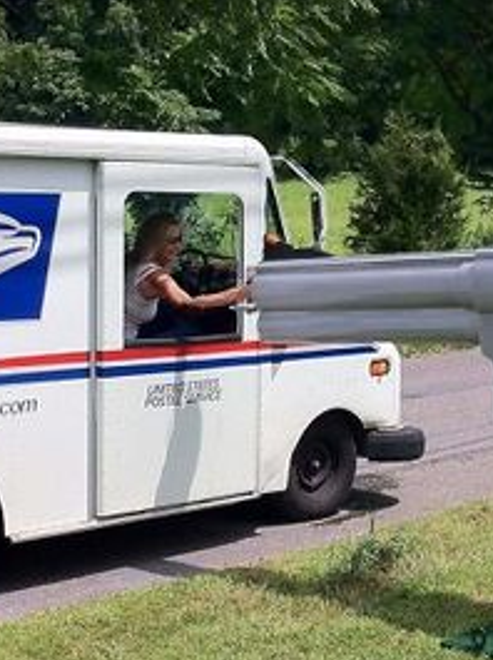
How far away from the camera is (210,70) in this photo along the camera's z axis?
15.6 metres

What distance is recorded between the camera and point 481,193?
26.6m

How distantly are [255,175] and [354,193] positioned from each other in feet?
44.3

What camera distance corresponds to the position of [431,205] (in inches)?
804

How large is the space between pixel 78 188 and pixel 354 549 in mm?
2348

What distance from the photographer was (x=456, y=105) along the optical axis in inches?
995

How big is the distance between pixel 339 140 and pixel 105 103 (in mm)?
5865

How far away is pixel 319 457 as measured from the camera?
9.25 meters

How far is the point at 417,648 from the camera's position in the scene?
18.7ft

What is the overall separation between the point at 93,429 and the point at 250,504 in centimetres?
186

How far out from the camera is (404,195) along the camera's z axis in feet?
66.7

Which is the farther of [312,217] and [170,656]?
[312,217]

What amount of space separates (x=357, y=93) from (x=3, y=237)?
17.9 meters

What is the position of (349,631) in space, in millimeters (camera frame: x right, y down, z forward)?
(420, 1222, 5967)

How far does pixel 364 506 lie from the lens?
31.3 ft

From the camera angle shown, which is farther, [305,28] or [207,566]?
[305,28]

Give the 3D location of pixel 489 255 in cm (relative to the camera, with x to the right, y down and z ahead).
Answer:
(96, -30, 579)

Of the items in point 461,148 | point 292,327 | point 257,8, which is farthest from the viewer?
point 461,148

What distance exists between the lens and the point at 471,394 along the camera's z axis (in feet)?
48.9

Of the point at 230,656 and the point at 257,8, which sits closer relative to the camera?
the point at 230,656

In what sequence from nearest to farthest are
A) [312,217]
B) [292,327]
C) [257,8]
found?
1. [292,327]
2. [312,217]
3. [257,8]

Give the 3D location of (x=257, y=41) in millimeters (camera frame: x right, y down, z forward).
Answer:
(107, -2710, 13738)

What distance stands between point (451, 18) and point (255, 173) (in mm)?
17082
